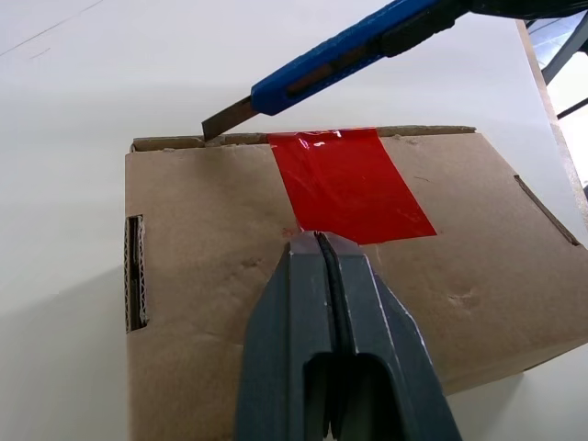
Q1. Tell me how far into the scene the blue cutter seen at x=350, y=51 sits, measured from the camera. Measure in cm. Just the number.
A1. 11.1

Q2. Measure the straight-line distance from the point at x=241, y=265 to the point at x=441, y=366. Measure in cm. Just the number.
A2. 5.8

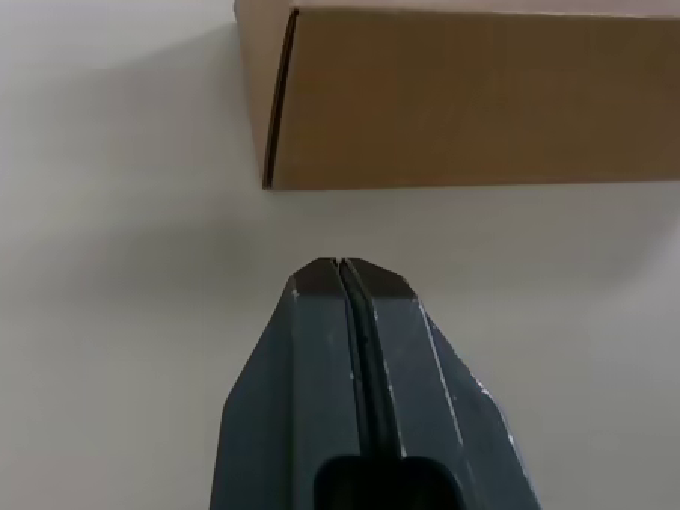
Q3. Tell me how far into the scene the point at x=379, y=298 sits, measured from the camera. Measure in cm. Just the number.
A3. 7.4

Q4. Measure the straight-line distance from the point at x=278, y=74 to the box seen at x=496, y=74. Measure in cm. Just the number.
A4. 5.4

